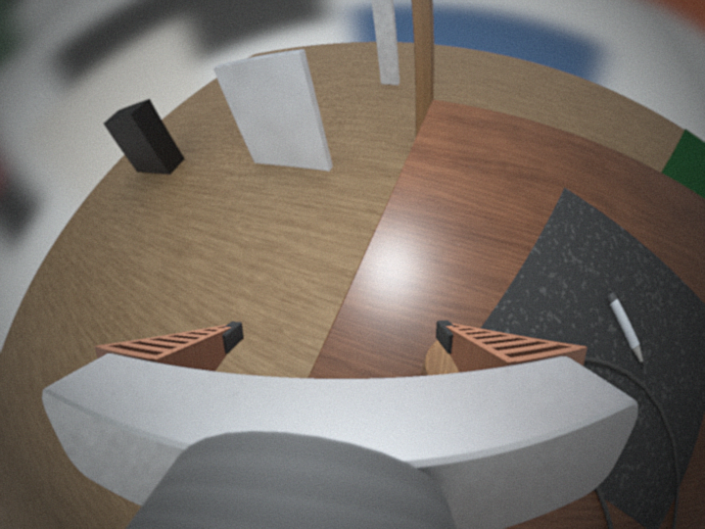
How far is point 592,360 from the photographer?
8.86 inches

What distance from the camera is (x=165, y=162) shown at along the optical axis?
2105mm

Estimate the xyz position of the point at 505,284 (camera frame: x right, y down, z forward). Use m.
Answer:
(0.179, 0.023, 0.300)

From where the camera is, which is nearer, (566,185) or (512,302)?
(512,302)

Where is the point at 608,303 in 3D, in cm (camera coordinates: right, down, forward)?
(32.7, 4.9, 25.9)

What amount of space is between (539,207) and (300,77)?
1.38m

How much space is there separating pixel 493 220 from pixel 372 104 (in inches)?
92.81

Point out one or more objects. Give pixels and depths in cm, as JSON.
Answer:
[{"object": "marker", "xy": [625, 325], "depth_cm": 22.9}]

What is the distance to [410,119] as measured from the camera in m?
2.06

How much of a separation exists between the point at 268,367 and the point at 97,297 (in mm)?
1635

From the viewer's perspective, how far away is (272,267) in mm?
1446

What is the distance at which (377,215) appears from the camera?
1539mm

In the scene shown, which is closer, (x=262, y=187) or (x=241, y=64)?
(x=241, y=64)

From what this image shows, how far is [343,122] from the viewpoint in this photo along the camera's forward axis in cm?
213.8

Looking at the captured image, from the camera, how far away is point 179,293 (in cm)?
144.8

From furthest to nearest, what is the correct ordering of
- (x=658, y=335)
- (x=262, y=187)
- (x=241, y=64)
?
(x=262, y=187) → (x=241, y=64) → (x=658, y=335)

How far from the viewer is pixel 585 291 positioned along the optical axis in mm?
274

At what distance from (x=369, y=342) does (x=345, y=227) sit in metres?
1.26
